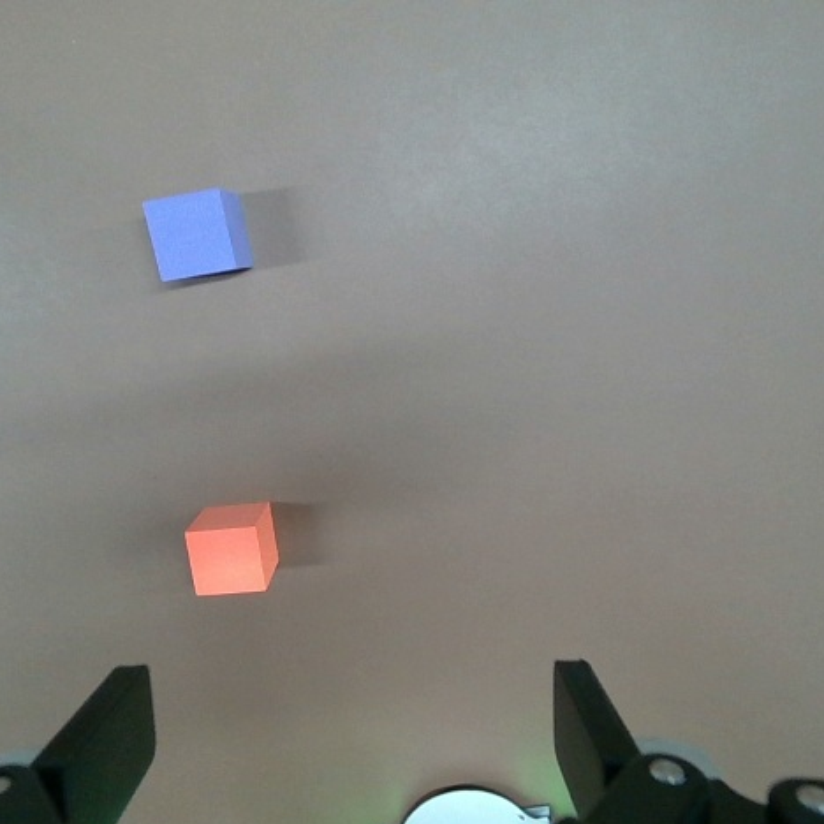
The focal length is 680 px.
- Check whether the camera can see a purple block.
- yes
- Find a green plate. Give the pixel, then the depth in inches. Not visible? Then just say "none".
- none
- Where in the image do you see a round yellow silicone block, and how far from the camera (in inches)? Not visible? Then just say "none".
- none
